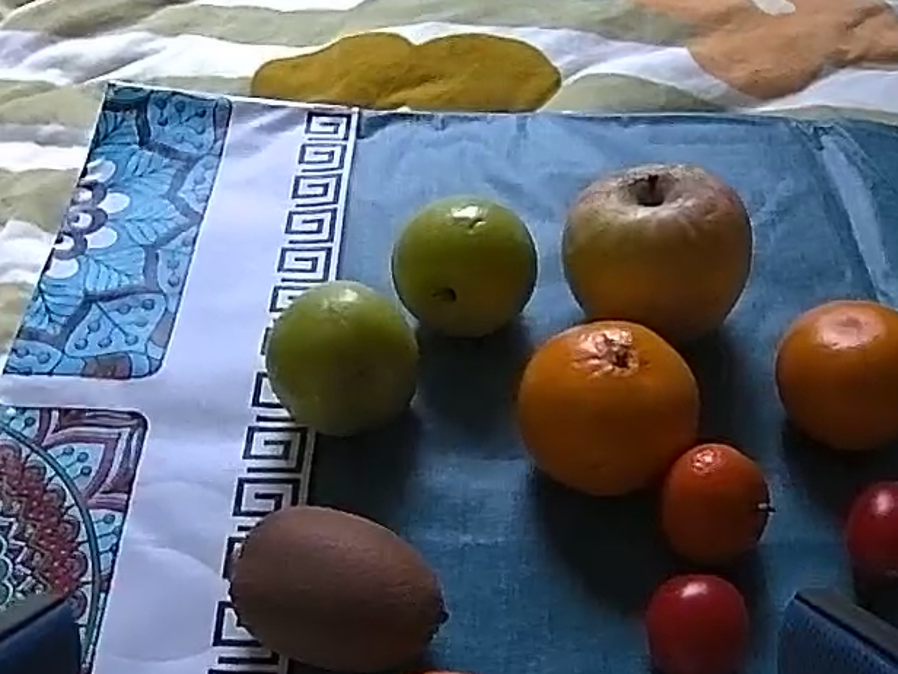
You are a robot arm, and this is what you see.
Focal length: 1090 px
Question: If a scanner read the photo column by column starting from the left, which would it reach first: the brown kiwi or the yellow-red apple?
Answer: the brown kiwi

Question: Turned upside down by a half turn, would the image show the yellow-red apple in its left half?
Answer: yes

